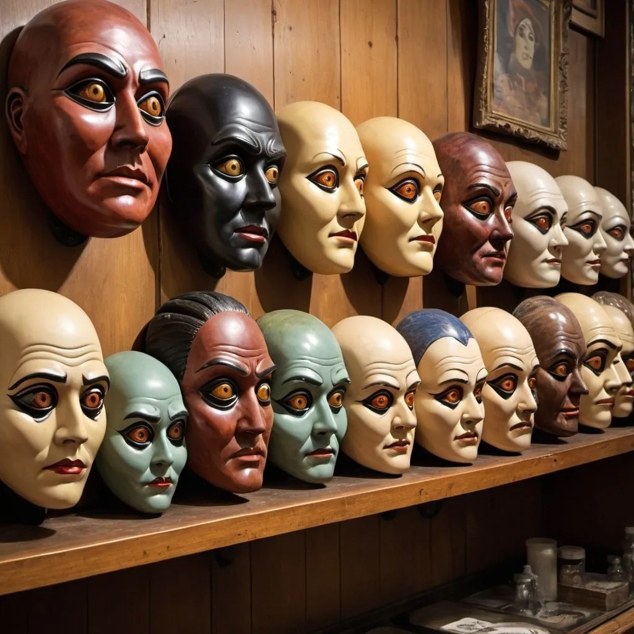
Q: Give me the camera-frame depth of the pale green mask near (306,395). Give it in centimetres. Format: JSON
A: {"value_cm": 173.4}
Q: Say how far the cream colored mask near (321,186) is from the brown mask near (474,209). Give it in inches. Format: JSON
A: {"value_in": 13.3}
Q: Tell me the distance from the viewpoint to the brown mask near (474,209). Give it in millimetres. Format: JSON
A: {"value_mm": 2089}
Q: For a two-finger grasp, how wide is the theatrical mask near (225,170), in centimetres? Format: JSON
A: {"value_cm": 15.2}
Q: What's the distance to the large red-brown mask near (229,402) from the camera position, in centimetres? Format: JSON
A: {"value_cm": 163.3}
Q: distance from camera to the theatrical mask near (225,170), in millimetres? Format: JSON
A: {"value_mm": 1725}
